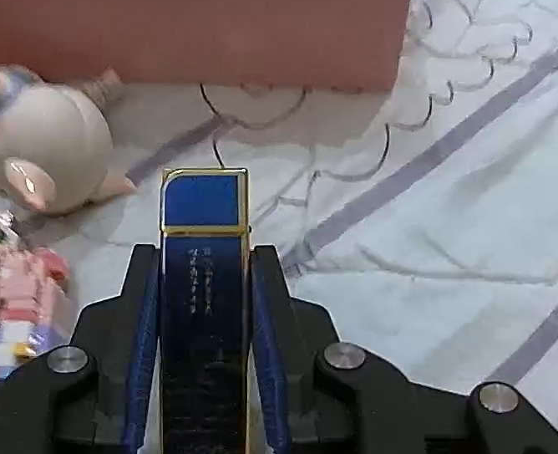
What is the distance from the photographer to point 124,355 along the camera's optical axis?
8.0 centimetres

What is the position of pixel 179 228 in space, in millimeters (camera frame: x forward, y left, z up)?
(109, 21, -1)

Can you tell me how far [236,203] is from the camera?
112 mm

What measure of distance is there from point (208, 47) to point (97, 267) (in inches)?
3.28

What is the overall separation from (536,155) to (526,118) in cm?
1.7

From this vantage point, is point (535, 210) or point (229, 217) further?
point (535, 210)

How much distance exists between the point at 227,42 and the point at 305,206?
0.203ft

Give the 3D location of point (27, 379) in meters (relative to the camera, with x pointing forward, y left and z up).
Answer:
(0.069, 0.037, -0.024)

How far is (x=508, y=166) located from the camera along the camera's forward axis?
16.3cm

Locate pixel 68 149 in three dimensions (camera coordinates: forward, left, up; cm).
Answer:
(13.8, 6.0, 2.1)

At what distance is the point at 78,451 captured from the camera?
6.5 centimetres

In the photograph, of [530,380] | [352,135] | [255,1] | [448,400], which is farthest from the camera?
[352,135]

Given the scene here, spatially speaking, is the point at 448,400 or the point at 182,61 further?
the point at 182,61

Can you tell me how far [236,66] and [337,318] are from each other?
94 millimetres

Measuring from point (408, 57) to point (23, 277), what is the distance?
157 millimetres

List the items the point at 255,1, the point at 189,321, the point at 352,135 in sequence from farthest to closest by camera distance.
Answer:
the point at 352,135, the point at 255,1, the point at 189,321

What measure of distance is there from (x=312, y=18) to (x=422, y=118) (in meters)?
0.052

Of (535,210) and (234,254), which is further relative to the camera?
(535,210)

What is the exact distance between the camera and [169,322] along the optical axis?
105mm

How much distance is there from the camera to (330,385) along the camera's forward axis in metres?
0.077

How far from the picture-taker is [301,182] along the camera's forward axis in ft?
0.538

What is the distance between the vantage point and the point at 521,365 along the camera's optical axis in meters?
0.130

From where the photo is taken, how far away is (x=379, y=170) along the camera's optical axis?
0.165 m
